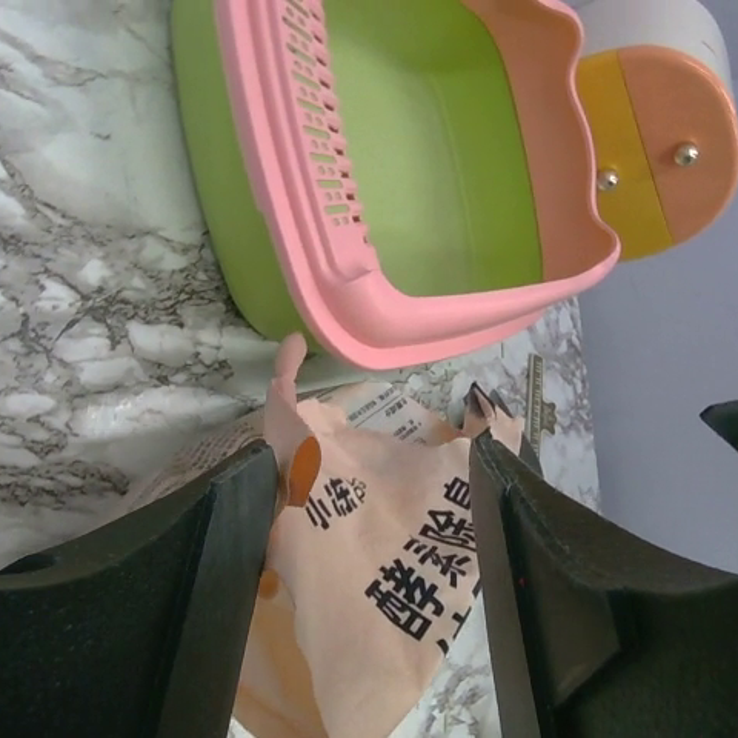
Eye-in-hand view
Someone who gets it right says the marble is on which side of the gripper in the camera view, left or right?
Left
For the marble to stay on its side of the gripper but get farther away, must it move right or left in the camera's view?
Left
